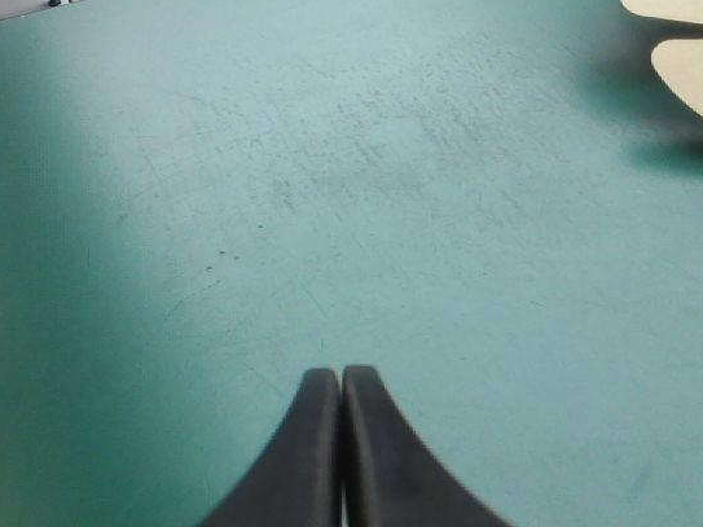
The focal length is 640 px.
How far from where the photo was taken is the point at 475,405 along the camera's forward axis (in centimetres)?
29.6

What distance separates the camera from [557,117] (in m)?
0.448

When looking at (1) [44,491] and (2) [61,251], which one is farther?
(2) [61,251]

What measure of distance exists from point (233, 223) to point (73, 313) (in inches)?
4.11

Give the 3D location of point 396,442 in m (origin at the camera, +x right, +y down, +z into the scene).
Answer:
(0.006, 0.025, 0.089)

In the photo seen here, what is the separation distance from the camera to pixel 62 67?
54.3cm

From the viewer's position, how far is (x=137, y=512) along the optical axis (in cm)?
27.0

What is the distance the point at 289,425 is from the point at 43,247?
0.344 meters

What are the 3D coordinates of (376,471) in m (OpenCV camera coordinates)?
(0.003, 0.026, 0.082)

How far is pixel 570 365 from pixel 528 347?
0.066 feet

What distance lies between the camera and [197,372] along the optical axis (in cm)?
31.7

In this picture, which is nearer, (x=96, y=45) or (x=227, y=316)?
(x=227, y=316)

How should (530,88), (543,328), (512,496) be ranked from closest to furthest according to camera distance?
(512,496) → (543,328) → (530,88)

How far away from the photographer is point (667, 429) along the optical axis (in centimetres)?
28.3

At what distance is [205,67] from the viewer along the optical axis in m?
0.529

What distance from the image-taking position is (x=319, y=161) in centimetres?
43.0

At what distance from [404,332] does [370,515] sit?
0.837 ft

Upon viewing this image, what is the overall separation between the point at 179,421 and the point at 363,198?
177 mm

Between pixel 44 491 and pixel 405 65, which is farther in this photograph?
pixel 405 65

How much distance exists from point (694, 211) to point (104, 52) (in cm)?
48.0

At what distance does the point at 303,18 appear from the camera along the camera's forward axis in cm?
58.0

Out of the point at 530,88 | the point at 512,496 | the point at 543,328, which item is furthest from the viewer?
the point at 530,88

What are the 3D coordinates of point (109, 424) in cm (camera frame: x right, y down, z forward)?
(-11.3, 7.5, 30.0)
